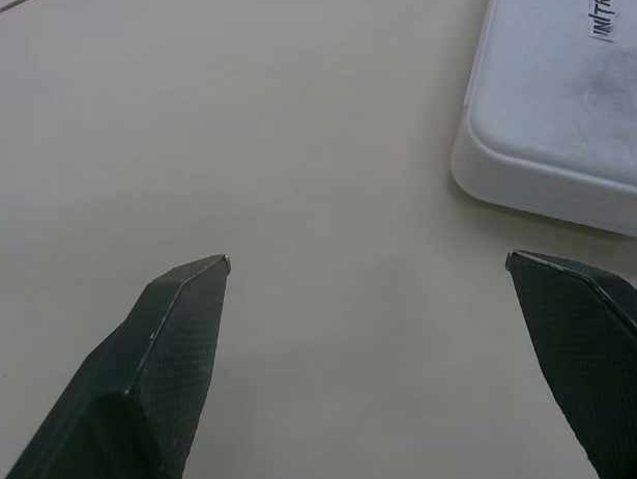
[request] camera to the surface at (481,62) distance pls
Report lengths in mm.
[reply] The camera is separated from the surface at (481,62) by 144 millimeters.
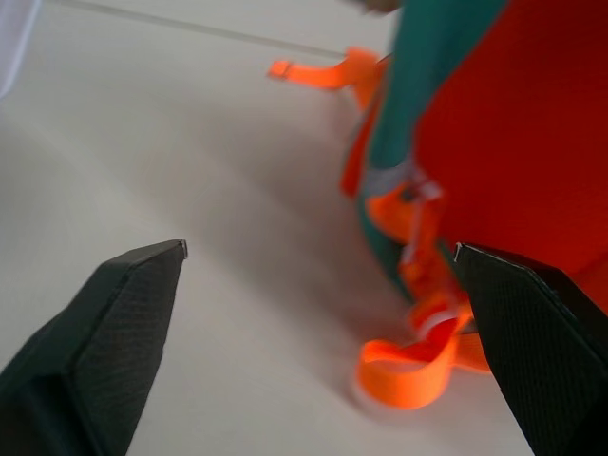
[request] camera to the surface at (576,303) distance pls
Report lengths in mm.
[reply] The camera is separated from the surface at (576,303) by 65 millimeters.
